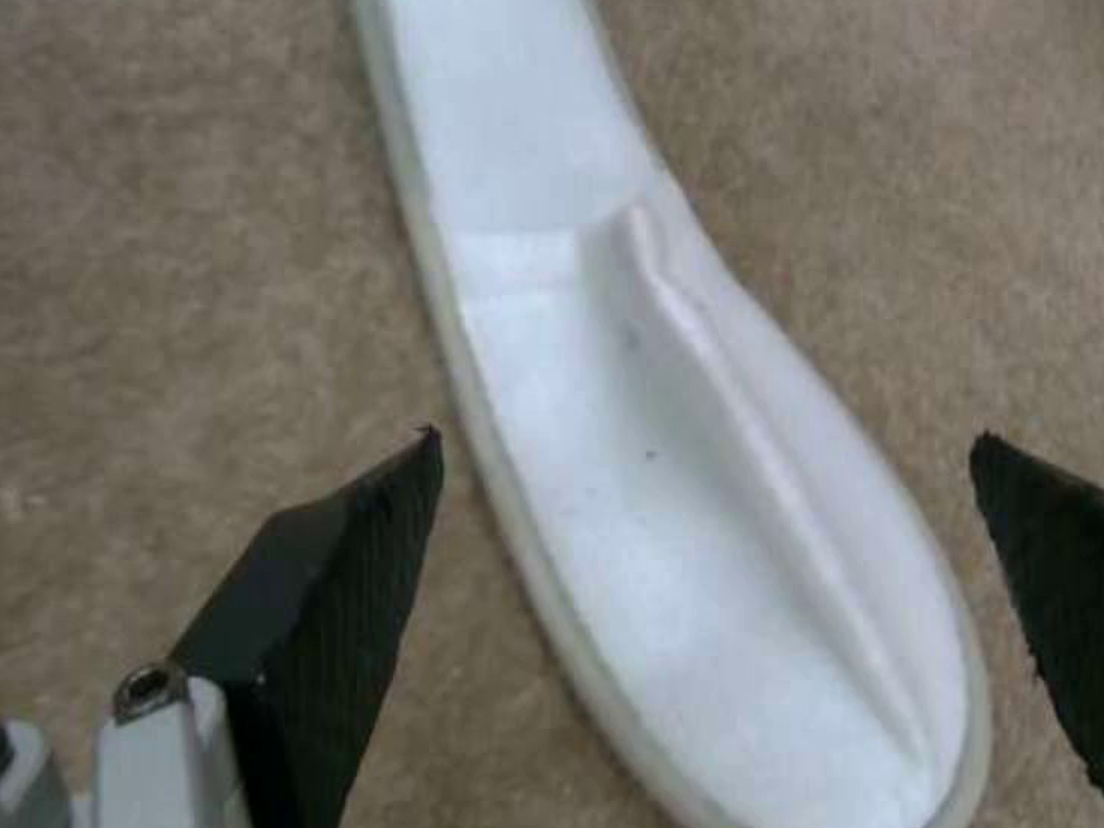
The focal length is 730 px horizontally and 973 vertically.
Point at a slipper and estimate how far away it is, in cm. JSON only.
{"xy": [749, 601], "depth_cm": 19.1}
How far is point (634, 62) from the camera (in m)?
0.29
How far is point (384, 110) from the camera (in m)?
0.23
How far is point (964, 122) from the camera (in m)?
0.36
